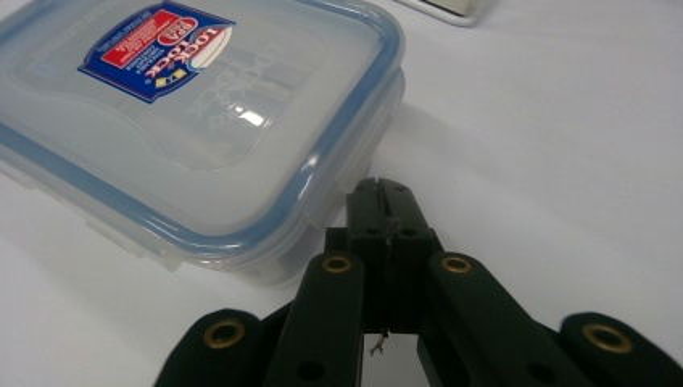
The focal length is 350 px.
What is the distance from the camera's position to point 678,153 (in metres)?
0.150

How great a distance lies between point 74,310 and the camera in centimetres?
12.0

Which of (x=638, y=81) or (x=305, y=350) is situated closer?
(x=305, y=350)

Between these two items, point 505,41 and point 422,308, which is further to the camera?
point 505,41

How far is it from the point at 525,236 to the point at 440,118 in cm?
6.2

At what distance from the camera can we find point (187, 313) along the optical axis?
0.394 feet

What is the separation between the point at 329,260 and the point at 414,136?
0.099 m

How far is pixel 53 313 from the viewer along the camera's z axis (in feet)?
0.393

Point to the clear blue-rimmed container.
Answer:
(194,121)

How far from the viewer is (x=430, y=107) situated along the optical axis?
0.535 ft

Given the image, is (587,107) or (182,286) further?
(587,107)

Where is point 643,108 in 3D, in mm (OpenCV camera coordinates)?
(141, -39, 162)

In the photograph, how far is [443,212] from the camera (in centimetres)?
13.8

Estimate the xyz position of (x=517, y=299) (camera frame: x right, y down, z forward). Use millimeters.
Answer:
(62, 37, 122)

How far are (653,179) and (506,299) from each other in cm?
13.3

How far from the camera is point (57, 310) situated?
120mm

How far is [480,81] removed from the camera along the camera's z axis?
17.0 cm

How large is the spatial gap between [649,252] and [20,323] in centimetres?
22.6
